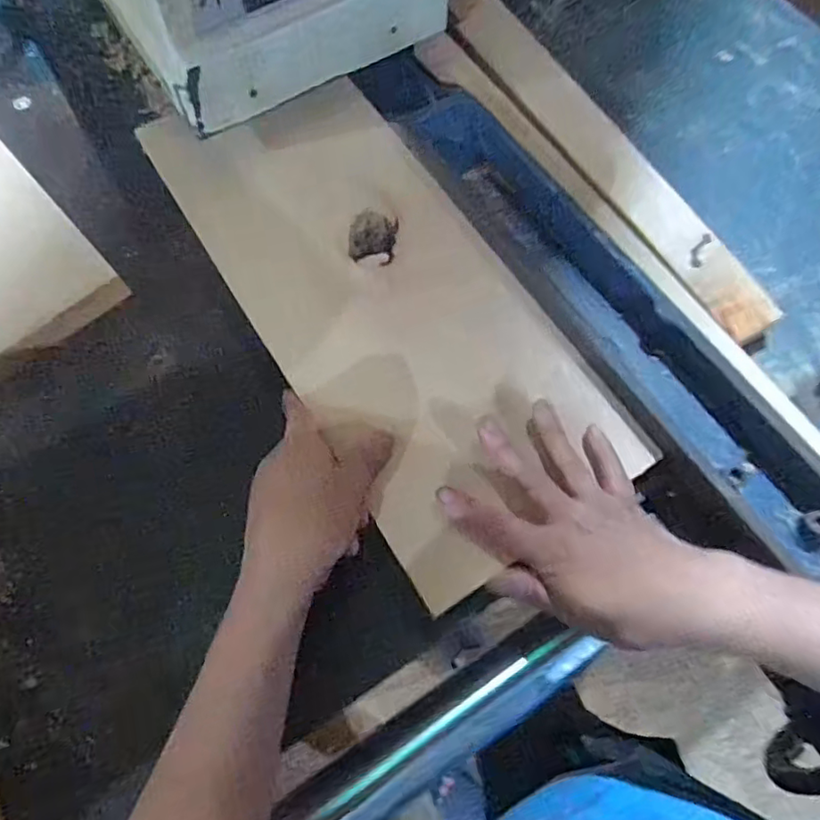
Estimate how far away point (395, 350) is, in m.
0.385
